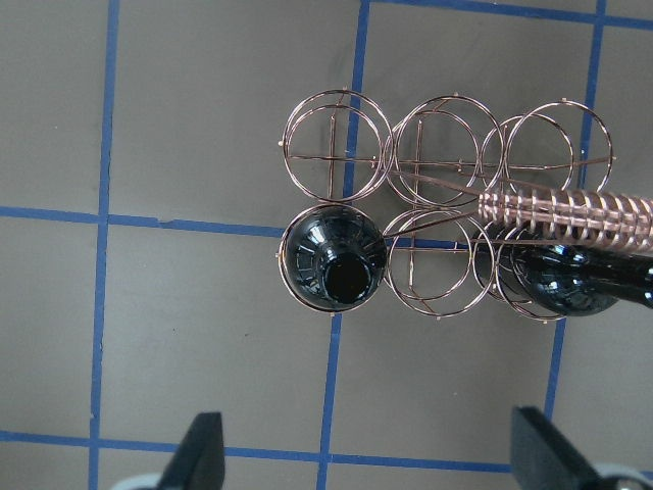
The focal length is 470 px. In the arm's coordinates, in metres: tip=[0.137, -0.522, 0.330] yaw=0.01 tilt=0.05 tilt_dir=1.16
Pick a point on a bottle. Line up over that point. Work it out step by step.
Bottle: at (334, 252)
Spot straight below the gripper: (334, 286)
Error right in the picture ~ -0.006 m
Error up in the picture ~ 0.051 m
Picture right, in the arm's axes = (cos(yaw), sin(yaw)) = (cos(0.01), sin(0.01)) = (1.000, 0.010)
Picture up, in the arm's axes = (-sin(yaw), cos(yaw)) = (-0.010, 1.000)
Move = error right * picture right + error up * picture up = -0.006 * (1.000, 0.010) + 0.051 * (-0.010, 1.000) = (-0.007, 0.051) m
Target = tip + move = (0.137, -0.522) + (-0.007, 0.051) = (0.130, -0.471) m
Length of the move = sqrt((-0.007)**2 + 0.051**2) = 0.051 m
Lined up already (within 0.02 m)? 0.051 >= 0.02, so no
